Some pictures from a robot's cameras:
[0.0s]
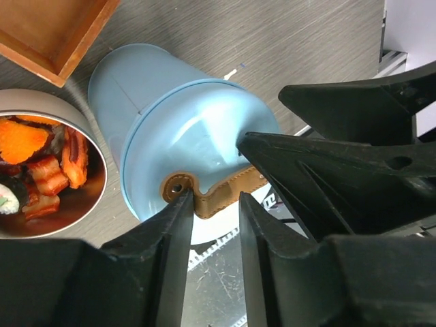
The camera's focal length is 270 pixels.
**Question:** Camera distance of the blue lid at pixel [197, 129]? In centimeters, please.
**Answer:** About 14.1cm

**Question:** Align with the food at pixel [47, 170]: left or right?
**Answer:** Left

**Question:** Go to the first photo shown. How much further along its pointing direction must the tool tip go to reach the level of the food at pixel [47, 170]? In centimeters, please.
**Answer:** About 5.8cm

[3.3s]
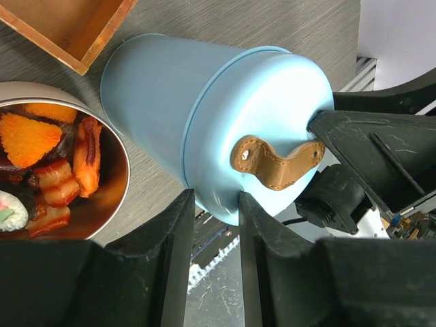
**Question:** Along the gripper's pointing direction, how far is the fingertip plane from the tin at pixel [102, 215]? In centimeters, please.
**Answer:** About 2.4cm

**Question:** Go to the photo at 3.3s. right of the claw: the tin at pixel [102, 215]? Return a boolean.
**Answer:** False

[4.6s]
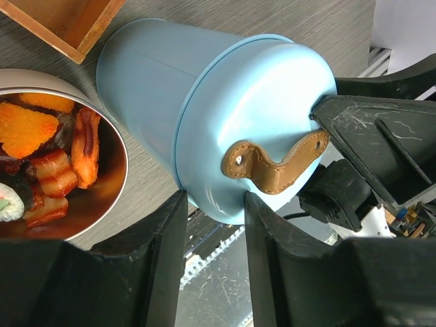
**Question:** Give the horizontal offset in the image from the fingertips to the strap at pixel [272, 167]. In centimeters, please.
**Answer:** Right by 2.8cm

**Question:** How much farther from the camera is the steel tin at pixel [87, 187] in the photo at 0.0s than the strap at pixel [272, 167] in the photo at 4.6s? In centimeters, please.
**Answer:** 13.3cm

